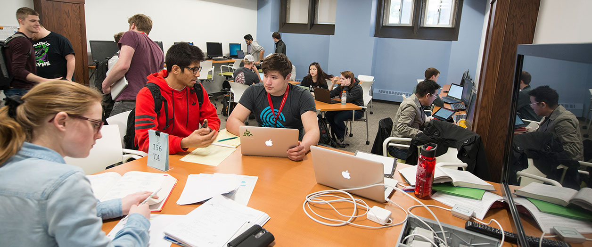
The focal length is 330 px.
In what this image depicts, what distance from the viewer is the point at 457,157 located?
7.86 ft

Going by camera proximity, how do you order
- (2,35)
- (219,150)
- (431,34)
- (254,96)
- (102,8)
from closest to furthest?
(219,150)
(254,96)
(2,35)
(102,8)
(431,34)

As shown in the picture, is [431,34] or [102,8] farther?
[431,34]

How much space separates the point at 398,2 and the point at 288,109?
6674 mm

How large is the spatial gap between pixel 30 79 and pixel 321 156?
3.23 m

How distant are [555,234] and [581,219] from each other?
138 mm

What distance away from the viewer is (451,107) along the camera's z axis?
4574mm

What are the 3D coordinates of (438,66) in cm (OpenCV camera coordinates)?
(325, -131, 765)

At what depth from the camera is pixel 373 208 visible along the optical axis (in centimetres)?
138

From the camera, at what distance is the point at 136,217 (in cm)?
114

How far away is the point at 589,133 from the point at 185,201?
4.40 feet

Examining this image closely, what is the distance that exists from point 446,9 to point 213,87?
578 centimetres

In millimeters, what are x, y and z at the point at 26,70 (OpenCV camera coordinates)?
(-2612, -510, 3246)

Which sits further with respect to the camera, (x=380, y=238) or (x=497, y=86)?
(x=497, y=86)

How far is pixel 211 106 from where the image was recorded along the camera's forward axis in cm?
254

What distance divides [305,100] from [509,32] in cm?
141

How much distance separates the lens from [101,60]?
18.3 ft

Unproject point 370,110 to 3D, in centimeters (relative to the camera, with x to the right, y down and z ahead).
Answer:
(166, -30, 747)

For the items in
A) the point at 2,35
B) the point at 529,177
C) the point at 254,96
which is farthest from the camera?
the point at 2,35

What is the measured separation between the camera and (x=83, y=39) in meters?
5.04

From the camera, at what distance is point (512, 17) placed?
7.04 ft

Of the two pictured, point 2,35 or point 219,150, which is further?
point 2,35

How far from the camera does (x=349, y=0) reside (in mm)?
7973
